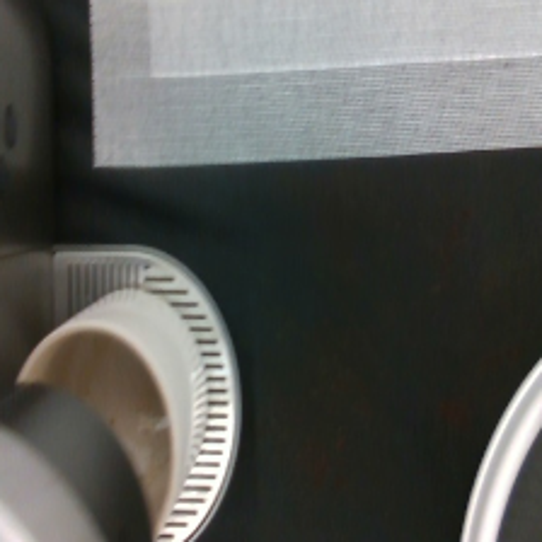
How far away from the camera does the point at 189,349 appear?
1.293ft

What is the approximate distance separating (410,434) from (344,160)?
140 mm

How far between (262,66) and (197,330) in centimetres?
13.2

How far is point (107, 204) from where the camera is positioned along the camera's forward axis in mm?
425

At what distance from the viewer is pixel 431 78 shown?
420mm

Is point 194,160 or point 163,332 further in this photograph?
point 194,160

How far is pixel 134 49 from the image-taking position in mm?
422

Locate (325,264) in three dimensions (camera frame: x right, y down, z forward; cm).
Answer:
(3.3, -0.3, 42.6)

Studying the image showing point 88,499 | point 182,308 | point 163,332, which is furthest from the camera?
point 182,308

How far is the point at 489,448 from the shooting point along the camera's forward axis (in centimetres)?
42.7

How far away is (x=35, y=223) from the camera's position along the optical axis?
15.10 inches

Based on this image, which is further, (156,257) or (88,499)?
(156,257)

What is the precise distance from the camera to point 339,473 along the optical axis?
0.434 m

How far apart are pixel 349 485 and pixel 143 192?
0.673ft

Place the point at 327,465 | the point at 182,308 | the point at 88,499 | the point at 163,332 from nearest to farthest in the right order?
1. the point at 88,499
2. the point at 163,332
3. the point at 182,308
4. the point at 327,465

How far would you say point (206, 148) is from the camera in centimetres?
42.4

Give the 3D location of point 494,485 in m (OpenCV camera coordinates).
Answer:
(0.151, 0.100, 0.421)

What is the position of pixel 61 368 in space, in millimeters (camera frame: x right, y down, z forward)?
(-126, 38, 347)

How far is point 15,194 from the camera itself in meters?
0.355

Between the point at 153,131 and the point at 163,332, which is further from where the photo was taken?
the point at 153,131

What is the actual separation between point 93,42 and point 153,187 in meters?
0.079

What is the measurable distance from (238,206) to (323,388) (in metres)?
0.107

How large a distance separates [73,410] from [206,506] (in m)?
0.207
